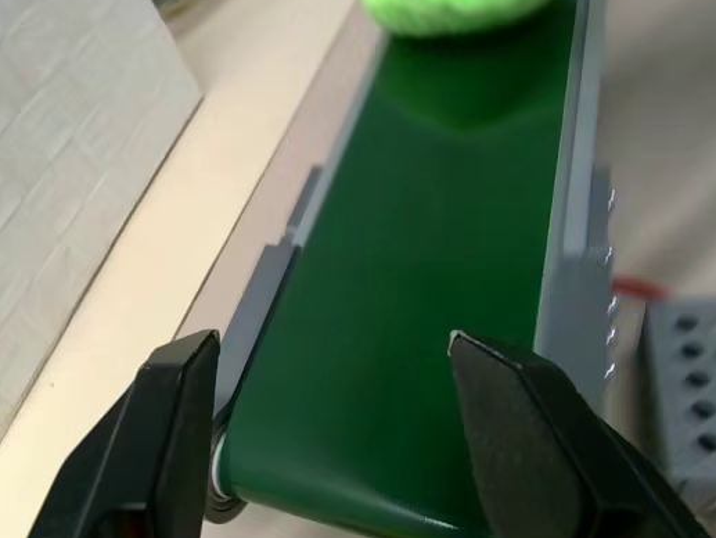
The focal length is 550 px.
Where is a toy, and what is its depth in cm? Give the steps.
Location: (453, 2)
Edge pixels: (367, 9), (539, 9)
Size in the image = 539 - 367 = 172 px
Real size ≈ 6.9 cm
Distance from the camera = focal length * real size / size in the image = 550 * 6.9 / 172 = 22.1 cm
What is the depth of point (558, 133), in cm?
18.2
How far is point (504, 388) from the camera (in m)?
0.081
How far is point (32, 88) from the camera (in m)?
0.289
